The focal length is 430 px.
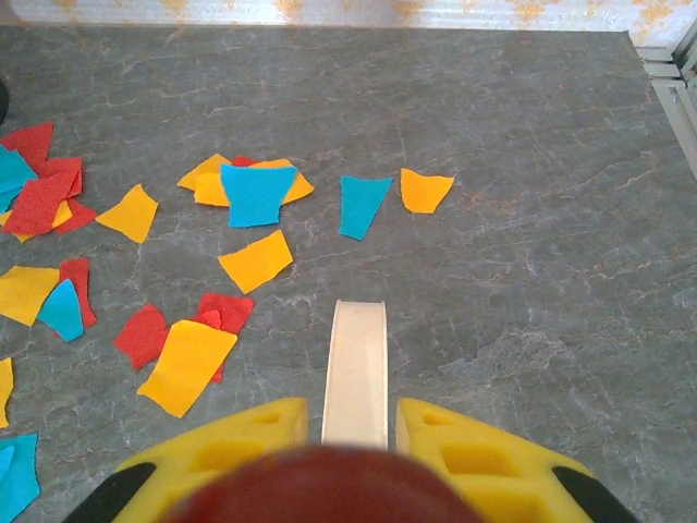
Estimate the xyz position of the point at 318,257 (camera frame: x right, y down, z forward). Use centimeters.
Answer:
(-2.9, 0.0, 35.8)

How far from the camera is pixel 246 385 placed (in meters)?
0.305

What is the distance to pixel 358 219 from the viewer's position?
0.376m

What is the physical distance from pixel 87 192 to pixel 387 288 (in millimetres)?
297

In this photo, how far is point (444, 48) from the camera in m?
0.498

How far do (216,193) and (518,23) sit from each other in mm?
413

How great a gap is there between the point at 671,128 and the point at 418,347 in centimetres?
35.5

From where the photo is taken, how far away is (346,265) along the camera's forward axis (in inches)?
13.91

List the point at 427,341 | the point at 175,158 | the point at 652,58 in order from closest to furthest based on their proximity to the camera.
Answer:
the point at 427,341 → the point at 175,158 → the point at 652,58

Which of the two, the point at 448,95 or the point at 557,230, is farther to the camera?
the point at 448,95

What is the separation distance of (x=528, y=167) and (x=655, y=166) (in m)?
0.120

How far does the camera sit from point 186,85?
47.5cm

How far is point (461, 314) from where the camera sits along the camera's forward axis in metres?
0.329

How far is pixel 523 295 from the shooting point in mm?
336

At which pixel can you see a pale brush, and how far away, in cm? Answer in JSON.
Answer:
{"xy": [357, 360], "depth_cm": 16.1}

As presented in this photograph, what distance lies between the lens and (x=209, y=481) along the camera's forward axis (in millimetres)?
61

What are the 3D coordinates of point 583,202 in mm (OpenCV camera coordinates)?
(208, -50, 381)

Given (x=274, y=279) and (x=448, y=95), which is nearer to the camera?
(x=274, y=279)
